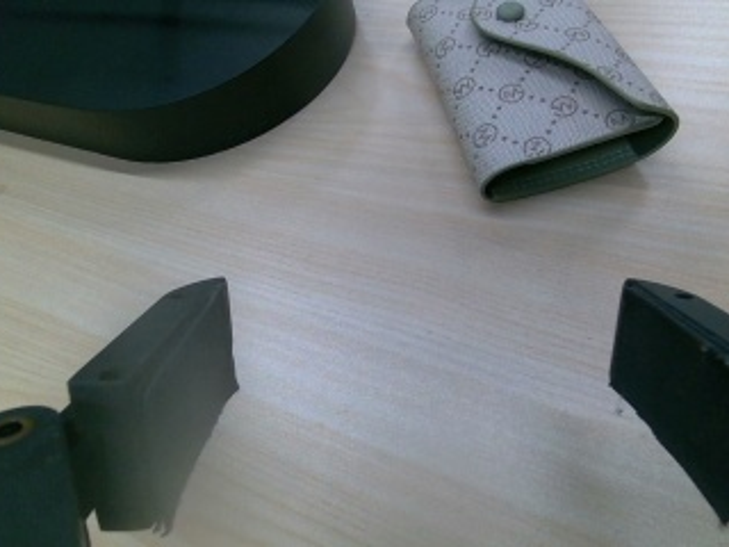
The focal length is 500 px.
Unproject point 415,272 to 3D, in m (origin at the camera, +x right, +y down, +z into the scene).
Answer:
(0.017, 0.000, 0.164)

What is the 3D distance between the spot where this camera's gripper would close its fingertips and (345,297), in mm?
55

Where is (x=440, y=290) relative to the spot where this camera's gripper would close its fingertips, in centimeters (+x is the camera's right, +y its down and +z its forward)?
(1.3, -0.1, 4.7)

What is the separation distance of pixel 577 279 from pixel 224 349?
0.108 meters

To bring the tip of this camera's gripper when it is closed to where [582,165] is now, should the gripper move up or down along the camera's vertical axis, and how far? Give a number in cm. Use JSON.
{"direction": "up", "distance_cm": 4.3}

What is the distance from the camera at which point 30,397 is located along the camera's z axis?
169 millimetres

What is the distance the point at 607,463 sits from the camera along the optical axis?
0.125m

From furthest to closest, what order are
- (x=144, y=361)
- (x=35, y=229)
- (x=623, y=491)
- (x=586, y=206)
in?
(x=35, y=229) > (x=586, y=206) > (x=623, y=491) > (x=144, y=361)

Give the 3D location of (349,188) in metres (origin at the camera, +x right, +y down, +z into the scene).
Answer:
(-0.005, -0.032, 0.188)

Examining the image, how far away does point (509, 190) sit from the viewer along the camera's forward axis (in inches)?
6.58

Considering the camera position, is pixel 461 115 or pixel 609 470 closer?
pixel 609 470

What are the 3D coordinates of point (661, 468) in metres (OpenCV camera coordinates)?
(0.075, 0.049, 0.122)

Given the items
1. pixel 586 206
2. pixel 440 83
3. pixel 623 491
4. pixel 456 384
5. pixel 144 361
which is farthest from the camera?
pixel 440 83

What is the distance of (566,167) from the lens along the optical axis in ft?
0.542

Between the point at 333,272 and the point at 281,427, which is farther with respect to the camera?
the point at 333,272

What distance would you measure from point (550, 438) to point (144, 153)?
0.625ft

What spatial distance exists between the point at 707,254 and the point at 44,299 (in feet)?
0.756

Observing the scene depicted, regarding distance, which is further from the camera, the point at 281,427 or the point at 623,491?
the point at 281,427

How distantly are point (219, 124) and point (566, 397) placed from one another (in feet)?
0.532

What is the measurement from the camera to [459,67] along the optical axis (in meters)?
0.180

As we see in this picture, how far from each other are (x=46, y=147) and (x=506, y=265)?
221mm

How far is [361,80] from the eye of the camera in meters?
0.218

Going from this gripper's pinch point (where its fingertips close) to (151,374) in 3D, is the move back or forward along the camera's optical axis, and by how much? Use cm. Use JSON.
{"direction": "back", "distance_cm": 4.4}

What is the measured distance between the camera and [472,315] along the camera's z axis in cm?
15.2

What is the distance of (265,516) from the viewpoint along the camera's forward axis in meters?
0.135

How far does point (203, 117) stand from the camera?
0.196 metres

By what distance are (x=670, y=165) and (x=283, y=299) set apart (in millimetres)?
139
